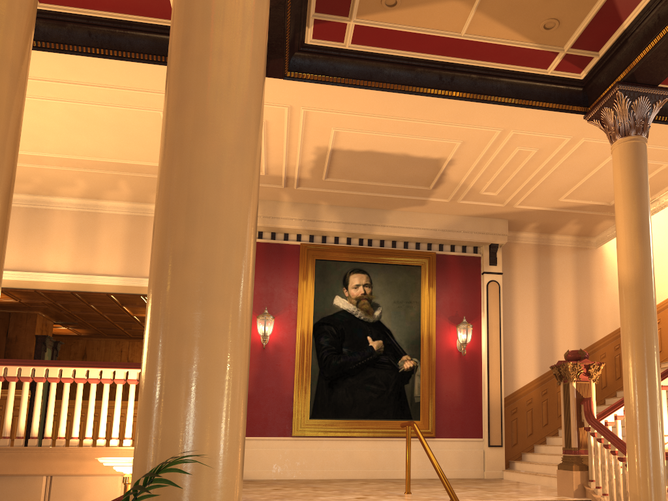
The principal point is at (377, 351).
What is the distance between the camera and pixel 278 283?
10.1 metres

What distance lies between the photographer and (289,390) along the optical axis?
985 cm

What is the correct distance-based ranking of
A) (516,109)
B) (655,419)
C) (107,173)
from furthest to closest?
1. (107,173)
2. (516,109)
3. (655,419)

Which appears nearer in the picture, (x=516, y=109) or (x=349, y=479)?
(x=516, y=109)

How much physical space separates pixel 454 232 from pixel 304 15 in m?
5.57

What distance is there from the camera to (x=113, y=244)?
992cm

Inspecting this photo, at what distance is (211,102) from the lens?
1.92 metres

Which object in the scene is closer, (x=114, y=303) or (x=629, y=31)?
(x=629, y=31)

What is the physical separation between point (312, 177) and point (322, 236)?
1.53 m

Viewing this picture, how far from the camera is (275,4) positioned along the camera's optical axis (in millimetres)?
4908

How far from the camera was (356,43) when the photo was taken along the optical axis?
582cm

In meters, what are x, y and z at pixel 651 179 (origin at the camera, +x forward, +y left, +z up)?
(9.01, -4.29, 2.74)

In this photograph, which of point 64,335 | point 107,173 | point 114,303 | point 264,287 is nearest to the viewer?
point 107,173

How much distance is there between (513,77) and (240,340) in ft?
18.5

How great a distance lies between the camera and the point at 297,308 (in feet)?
33.0

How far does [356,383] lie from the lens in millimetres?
10062

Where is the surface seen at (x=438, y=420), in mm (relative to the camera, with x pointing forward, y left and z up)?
(10250, -1091, -1245)

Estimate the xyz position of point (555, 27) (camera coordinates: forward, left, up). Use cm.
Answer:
(557, -169, 318)

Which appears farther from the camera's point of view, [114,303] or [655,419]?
[114,303]

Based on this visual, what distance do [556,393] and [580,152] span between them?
4656 millimetres

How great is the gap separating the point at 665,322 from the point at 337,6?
9326 millimetres

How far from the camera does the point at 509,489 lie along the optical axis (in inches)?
306

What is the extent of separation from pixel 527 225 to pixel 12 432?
427 inches
